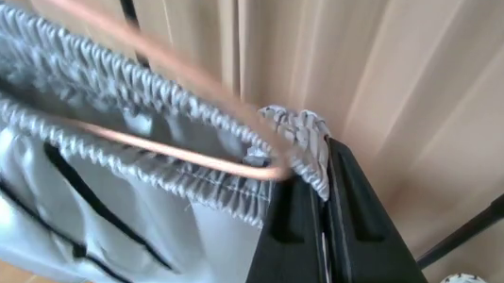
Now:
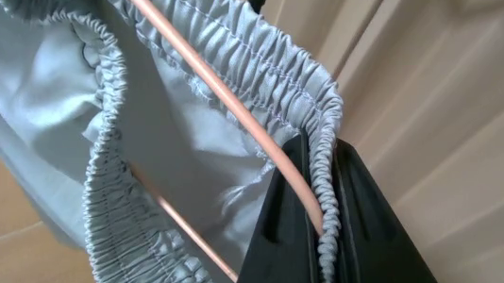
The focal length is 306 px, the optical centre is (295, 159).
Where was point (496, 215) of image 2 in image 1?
[424, 87]
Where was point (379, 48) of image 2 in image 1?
out of view
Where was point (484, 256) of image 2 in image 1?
[432, 131]
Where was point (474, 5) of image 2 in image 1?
out of view
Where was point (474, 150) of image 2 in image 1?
[379, 33]
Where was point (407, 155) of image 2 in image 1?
[328, 67]
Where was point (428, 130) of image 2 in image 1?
[334, 34]
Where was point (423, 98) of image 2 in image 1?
[315, 3]
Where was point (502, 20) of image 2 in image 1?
out of view
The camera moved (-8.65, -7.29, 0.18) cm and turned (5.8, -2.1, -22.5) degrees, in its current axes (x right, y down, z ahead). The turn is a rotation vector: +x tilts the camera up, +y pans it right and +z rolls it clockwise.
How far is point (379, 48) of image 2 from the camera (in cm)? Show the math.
Same point in image 1: out of view, so can't triangulate
Estimated depth ≈ 57.3 cm
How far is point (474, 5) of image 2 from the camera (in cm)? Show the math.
Same point in image 1: out of view, so can't triangulate
Estimated depth ≈ 43.5 cm
